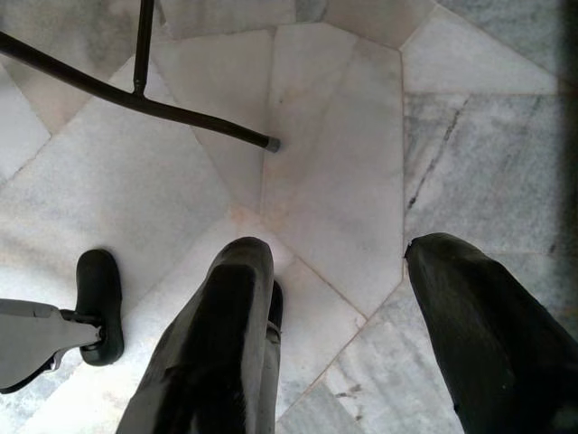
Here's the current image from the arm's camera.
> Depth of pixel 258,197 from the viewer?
25.4 inches.
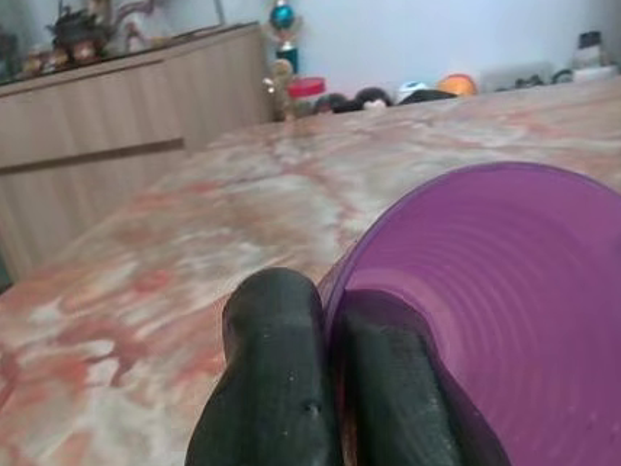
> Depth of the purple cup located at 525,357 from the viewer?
5.5 inches.
